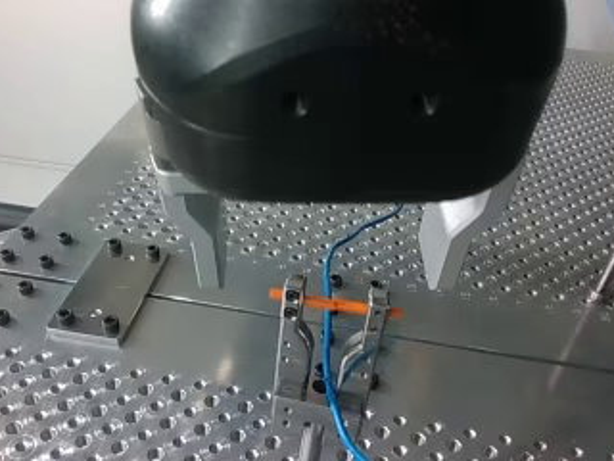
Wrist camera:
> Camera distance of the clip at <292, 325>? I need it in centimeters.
around 18.2 cm
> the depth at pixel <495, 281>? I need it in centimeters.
around 45.6 cm
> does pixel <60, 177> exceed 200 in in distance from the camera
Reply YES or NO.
NO
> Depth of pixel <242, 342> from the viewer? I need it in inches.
around 14.9 in
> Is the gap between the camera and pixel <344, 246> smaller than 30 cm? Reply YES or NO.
NO
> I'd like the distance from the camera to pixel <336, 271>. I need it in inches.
around 17.6 in
